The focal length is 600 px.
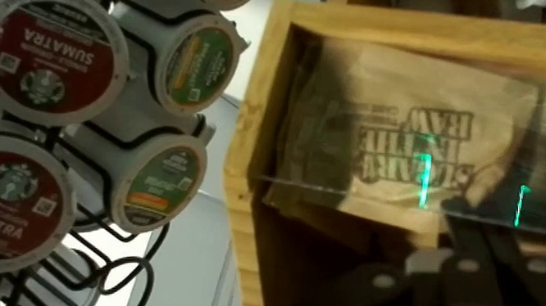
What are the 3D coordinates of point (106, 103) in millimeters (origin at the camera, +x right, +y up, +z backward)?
(-62, 19, -240)

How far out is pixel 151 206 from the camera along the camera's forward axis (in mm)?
269

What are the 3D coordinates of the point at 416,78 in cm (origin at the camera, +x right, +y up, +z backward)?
(3.9, 2.0, -16.1)

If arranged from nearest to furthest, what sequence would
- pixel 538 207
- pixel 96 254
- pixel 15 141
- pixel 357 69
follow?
pixel 538 207, pixel 357 69, pixel 15 141, pixel 96 254

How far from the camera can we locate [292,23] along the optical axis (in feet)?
0.55

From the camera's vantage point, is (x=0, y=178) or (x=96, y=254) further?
(x=96, y=254)

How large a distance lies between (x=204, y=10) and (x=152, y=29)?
25 mm

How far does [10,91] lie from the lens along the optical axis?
0.23 metres

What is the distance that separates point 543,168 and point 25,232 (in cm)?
17.1

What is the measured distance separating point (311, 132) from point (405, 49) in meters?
0.04

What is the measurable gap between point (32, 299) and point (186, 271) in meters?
0.41

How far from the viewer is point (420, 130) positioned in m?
0.16

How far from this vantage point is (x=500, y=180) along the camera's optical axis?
15.1cm

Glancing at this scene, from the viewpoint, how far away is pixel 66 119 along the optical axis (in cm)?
23.7

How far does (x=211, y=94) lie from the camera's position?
29.9 centimetres

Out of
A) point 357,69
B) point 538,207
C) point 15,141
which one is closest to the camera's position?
point 538,207

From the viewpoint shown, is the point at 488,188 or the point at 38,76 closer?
the point at 488,188

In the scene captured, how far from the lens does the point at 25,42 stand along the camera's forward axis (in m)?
0.22

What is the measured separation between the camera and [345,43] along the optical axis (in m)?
0.17

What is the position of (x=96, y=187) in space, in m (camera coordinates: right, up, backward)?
(-0.070, -0.014, -0.255)

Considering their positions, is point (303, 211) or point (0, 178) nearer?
point (303, 211)

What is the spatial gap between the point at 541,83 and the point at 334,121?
0.184ft
